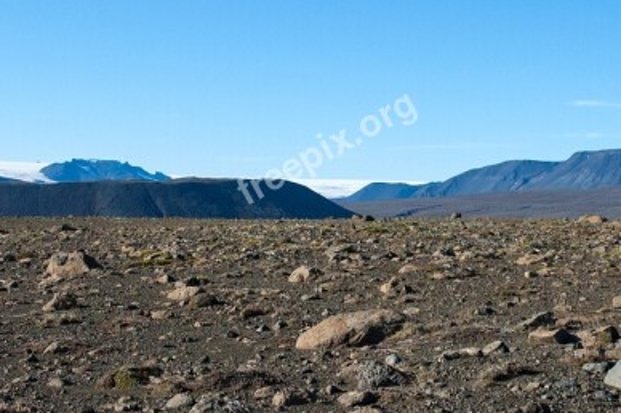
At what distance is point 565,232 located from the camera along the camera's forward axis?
32.1 meters

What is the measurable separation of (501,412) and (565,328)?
440cm

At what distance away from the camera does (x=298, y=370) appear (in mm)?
14381

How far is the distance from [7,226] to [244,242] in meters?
15.1

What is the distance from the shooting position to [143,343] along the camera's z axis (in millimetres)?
16963

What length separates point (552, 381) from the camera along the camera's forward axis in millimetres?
12283

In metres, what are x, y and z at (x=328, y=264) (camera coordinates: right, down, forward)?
(0.45, 1.40, 24.84)

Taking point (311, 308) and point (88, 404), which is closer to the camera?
point (88, 404)

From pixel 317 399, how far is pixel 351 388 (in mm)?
655

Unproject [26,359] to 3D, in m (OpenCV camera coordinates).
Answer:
(-4.23, 2.28, 15.80)

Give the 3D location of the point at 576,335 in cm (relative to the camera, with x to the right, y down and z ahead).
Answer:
(381, 185, 1470)

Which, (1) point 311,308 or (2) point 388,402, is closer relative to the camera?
(2) point 388,402

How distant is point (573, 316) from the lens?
17.1m

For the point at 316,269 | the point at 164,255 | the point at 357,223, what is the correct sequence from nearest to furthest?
1. the point at 316,269
2. the point at 164,255
3. the point at 357,223

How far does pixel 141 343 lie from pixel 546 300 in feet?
25.0

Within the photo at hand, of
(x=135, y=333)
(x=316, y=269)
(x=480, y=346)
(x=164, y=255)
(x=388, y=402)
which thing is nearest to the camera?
(x=388, y=402)

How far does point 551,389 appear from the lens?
1195 centimetres

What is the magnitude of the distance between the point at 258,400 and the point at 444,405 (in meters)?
2.31

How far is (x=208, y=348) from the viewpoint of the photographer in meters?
16.5

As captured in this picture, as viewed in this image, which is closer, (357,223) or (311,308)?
(311,308)

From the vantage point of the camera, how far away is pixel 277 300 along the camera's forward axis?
20.4m

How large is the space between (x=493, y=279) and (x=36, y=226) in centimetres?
2552

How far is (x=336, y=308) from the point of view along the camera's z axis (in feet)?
64.1
